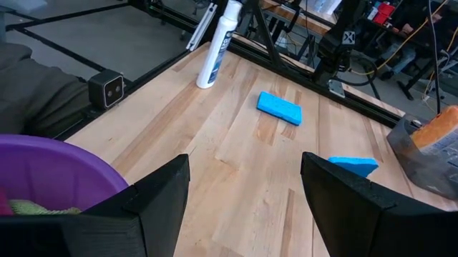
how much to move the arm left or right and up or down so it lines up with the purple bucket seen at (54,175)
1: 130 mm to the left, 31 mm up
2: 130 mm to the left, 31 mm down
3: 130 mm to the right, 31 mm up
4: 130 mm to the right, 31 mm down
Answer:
2
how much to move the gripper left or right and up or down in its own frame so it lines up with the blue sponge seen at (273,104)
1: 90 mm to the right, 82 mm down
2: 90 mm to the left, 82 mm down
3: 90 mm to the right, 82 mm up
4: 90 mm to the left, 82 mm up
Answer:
1
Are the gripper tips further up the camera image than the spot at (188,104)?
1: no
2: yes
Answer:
1
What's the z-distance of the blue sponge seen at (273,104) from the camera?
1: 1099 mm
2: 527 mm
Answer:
2
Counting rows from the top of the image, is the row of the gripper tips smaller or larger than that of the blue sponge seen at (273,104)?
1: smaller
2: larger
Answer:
2
